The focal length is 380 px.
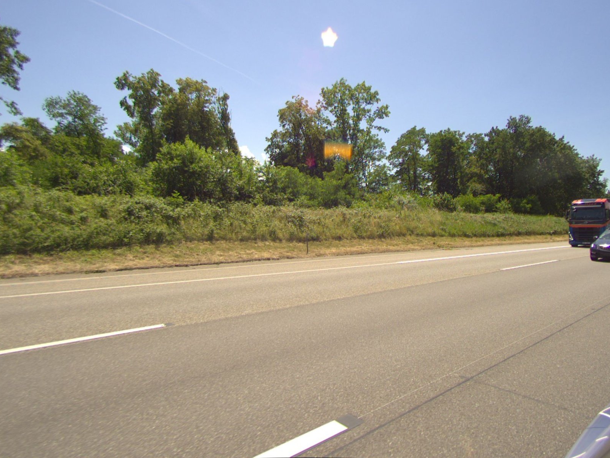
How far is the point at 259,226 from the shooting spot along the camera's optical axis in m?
18.9

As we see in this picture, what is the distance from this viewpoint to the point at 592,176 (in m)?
74.5

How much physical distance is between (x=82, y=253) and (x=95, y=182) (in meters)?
12.5

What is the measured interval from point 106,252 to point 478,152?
72.8m

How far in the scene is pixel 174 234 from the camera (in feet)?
52.1

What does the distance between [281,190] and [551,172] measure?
58449 millimetres

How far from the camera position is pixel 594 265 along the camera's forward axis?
14004 mm

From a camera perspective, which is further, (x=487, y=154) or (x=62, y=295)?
(x=487, y=154)

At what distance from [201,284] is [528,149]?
236 ft

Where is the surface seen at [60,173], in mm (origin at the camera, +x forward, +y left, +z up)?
(22880, 14720, 3223)

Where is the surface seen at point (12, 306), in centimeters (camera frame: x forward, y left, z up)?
(707, 542, -138)

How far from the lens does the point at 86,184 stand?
2340 centimetres

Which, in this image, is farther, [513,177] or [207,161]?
[513,177]

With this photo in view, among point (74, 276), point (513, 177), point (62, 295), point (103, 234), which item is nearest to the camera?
point (62, 295)

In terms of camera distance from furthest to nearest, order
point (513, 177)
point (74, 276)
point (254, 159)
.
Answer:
1. point (513, 177)
2. point (254, 159)
3. point (74, 276)

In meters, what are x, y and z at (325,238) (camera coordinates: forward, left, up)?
(20.93, -1.10, -0.49)

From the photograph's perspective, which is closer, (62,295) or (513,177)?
(62,295)

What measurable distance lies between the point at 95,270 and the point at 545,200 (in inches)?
2846

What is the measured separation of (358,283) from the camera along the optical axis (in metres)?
9.66

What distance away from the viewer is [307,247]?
18.8 m

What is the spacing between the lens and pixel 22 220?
13.2 m

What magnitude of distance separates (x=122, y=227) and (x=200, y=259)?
10.7 feet

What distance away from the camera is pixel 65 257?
12.6 m
